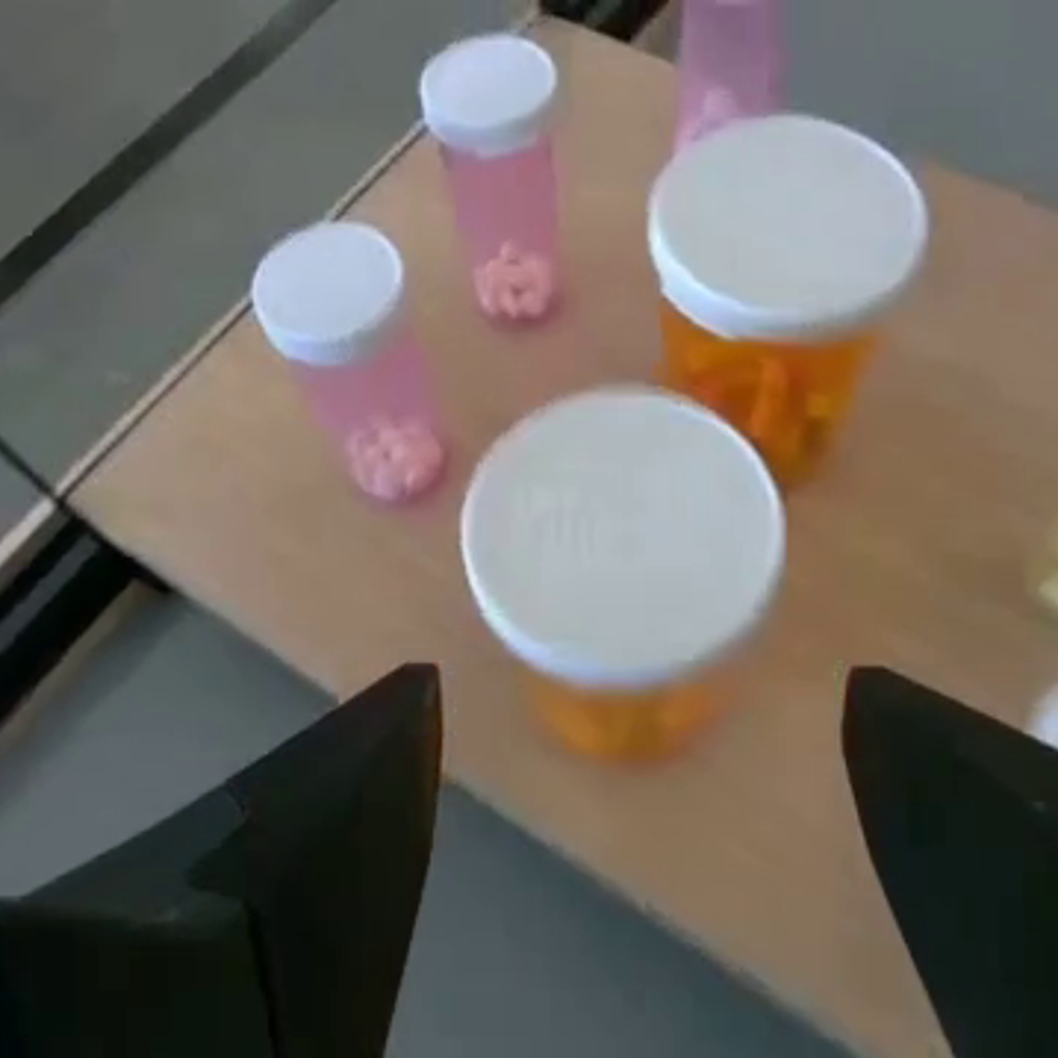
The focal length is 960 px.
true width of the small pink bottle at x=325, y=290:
1 inch.
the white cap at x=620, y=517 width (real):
2 inches.
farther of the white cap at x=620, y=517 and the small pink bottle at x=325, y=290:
The small pink bottle.
